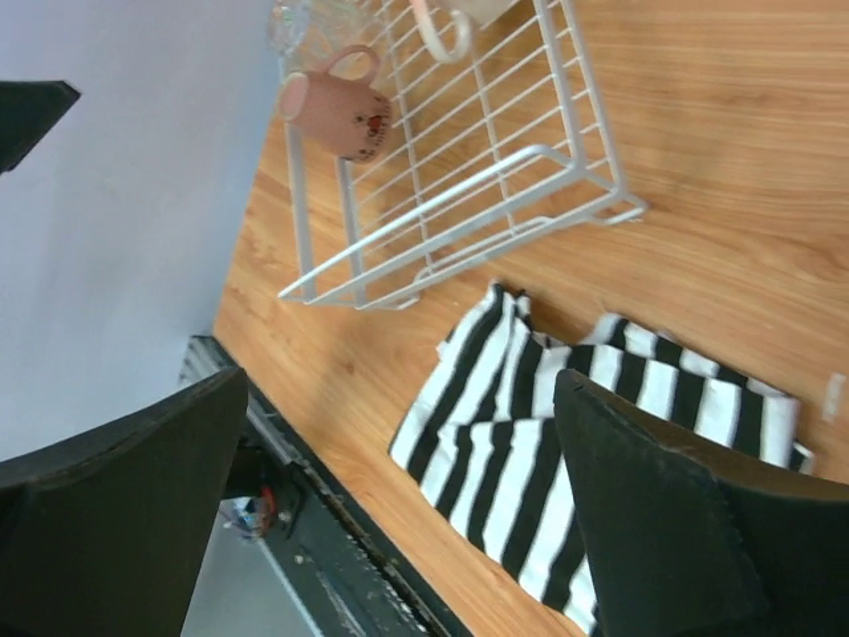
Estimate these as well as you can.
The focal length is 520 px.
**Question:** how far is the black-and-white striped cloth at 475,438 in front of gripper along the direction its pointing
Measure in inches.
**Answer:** 4.4 in

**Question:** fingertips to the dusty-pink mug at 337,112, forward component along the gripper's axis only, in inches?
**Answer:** 13.5 in

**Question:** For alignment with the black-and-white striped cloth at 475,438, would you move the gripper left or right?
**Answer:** Right

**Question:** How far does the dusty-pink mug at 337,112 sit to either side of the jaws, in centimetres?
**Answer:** 6.6 cm to the left

